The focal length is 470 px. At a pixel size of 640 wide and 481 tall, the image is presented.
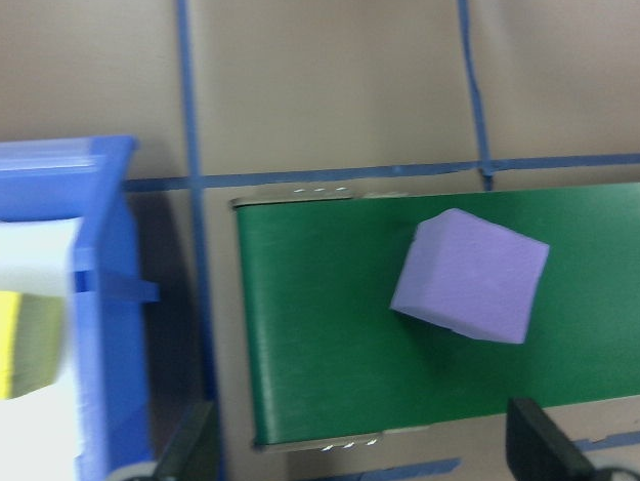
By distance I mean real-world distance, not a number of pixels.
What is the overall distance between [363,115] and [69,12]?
0.865 feet

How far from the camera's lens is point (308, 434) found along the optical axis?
29.7 centimetres

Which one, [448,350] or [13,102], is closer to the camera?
[448,350]

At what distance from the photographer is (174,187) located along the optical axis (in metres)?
0.377

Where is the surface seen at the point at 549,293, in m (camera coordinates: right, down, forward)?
(0.157, 0.037, 0.324)

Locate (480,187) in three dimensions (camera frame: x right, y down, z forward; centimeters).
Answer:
(13.6, -4.5, 40.1)

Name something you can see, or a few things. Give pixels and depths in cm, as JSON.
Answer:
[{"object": "block", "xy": [471, 275], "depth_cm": 27.8}]

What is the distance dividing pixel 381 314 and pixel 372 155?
5.93 inches

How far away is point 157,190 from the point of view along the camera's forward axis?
37.6 centimetres

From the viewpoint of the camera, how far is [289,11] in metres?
0.407

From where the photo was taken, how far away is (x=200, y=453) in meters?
0.122

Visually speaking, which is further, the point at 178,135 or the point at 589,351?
the point at 178,135

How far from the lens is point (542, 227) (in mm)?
329

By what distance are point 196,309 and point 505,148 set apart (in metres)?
0.291

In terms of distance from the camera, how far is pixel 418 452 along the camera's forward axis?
371mm

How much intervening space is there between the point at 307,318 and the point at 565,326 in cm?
17.6

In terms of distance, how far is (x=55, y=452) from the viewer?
0.971 ft

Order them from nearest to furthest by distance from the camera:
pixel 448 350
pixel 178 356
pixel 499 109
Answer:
pixel 448 350, pixel 178 356, pixel 499 109
